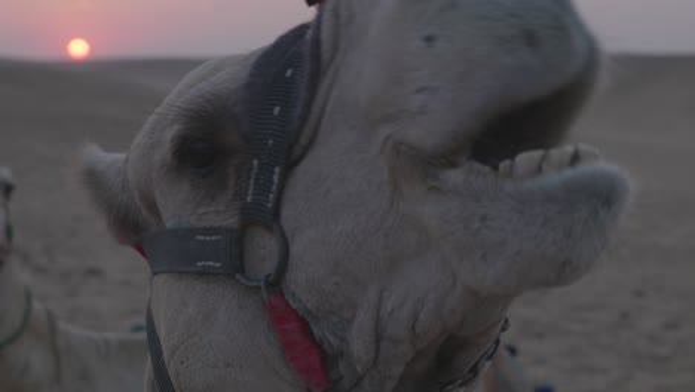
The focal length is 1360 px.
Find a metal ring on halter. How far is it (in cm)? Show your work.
Pixel: (278, 266)
Edges: (254, 287), (284, 229)
Apparent size = sqrt((284 - 254)**2 + (287 - 229)**2) = 65 px
Real size ~ 6.0 cm
Depth = focal length * real size / apparent size = 1360 * 6.0 / 65 = 125.5 cm
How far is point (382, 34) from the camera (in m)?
1.127
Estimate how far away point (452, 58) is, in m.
1.077
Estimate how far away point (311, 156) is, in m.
1.229
